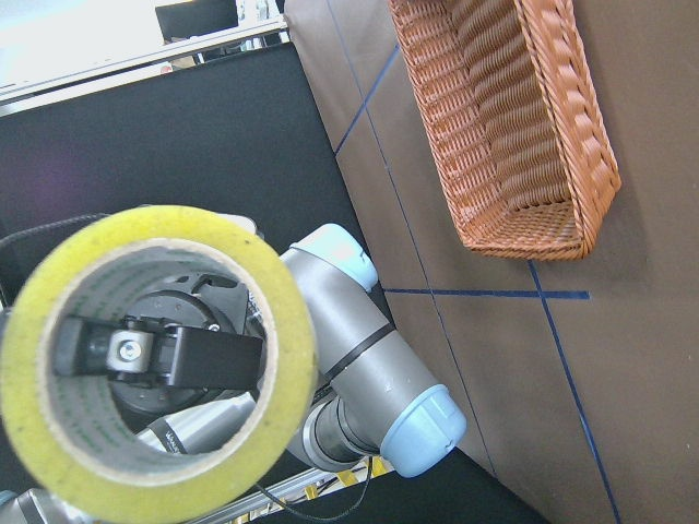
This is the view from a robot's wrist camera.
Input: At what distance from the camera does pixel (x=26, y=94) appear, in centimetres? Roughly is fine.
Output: approx. 126 cm
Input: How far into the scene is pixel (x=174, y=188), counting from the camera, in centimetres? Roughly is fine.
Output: approx. 136 cm
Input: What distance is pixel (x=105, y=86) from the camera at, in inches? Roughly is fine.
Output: approx. 52 in
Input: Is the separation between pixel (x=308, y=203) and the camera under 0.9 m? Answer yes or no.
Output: no
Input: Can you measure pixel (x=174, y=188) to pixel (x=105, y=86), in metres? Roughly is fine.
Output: approx. 0.31 m
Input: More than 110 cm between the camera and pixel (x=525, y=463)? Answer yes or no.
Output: no
